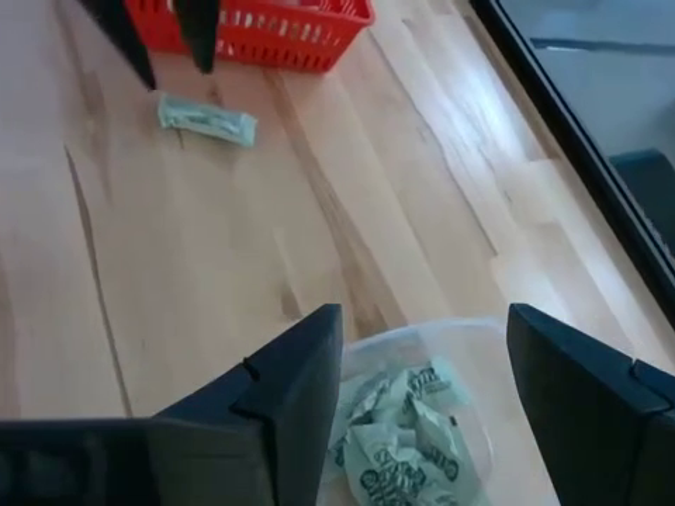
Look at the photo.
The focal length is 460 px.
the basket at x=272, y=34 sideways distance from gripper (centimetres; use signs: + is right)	-8.5
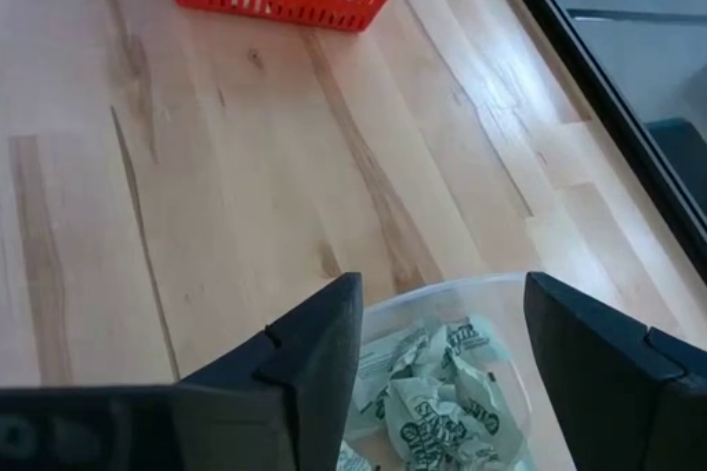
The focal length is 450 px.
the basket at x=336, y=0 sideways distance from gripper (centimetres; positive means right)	-5.9
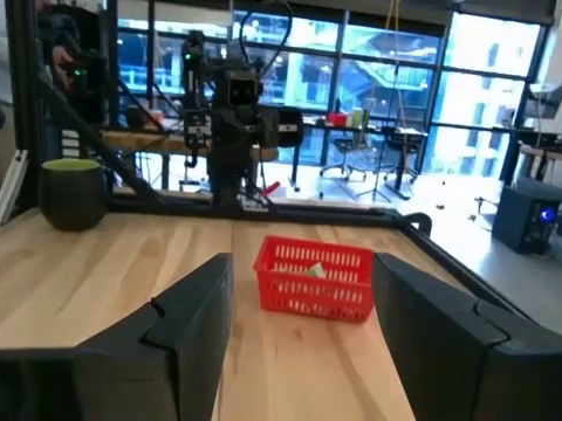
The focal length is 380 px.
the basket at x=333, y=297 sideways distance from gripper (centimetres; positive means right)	5.4
